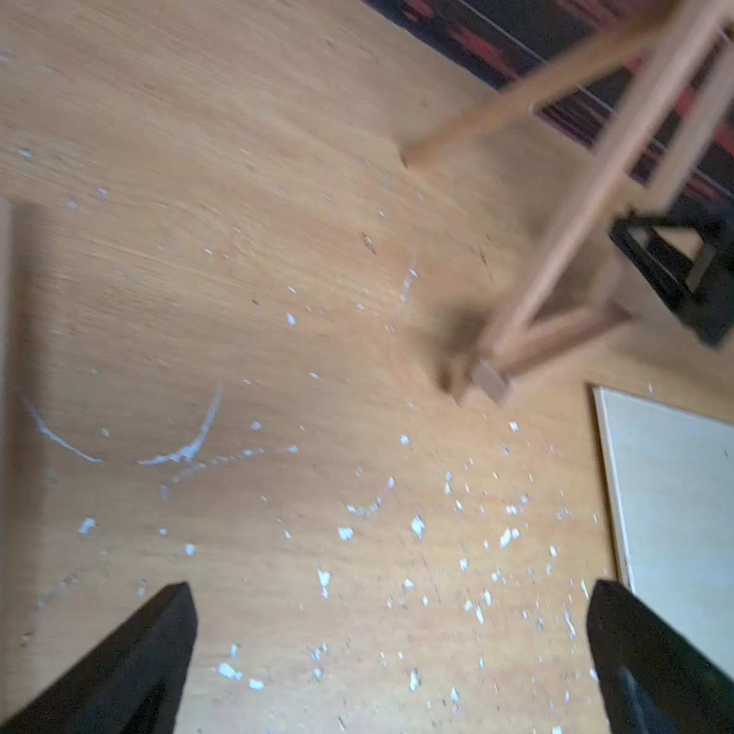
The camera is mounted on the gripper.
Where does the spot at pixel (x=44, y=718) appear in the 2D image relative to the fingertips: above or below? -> below
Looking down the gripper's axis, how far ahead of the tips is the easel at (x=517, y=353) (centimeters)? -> 20.5
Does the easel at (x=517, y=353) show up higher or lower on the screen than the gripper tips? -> higher
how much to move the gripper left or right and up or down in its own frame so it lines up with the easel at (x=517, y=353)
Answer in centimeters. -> right 9.6, then down 3.3
